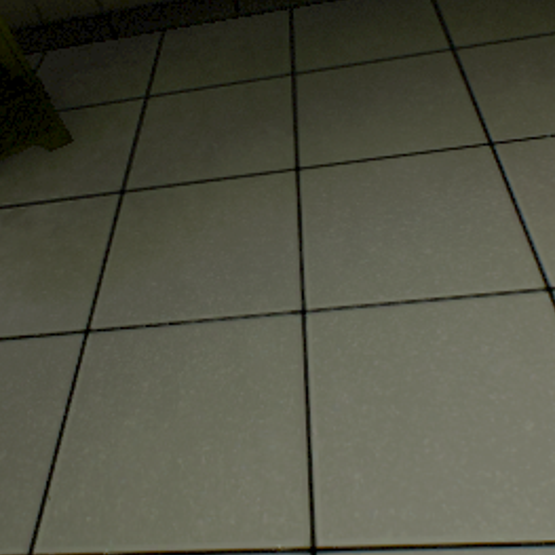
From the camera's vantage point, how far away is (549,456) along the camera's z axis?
1207mm

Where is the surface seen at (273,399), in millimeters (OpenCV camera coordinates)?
(-15, 233, 1355)

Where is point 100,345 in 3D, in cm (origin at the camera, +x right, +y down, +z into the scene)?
(-41, 15, 151)

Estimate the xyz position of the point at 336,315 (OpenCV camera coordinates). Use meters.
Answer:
(0.12, 0.07, 1.47)

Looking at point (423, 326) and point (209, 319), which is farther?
point (209, 319)

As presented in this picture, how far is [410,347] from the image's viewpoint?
4.57 feet

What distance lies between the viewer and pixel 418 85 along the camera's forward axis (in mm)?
2010

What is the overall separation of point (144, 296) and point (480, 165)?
35.2 inches

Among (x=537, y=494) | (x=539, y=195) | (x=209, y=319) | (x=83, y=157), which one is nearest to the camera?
(x=537, y=494)

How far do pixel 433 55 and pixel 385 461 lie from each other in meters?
1.37

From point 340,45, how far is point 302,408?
1390 millimetres

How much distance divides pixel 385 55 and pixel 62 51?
129 cm

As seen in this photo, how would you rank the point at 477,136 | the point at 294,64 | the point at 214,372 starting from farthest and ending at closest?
the point at 294,64
the point at 477,136
the point at 214,372

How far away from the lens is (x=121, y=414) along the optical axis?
138 cm

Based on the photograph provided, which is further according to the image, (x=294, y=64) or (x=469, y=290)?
(x=294, y=64)

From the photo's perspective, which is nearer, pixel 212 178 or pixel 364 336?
pixel 364 336

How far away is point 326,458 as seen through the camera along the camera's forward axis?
1258mm

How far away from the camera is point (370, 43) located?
7.29 feet

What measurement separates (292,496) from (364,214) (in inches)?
28.6

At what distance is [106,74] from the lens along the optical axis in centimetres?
238

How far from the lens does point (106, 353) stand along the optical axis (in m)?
1.49

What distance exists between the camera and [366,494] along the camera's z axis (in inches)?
47.4

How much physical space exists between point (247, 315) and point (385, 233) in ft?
1.27
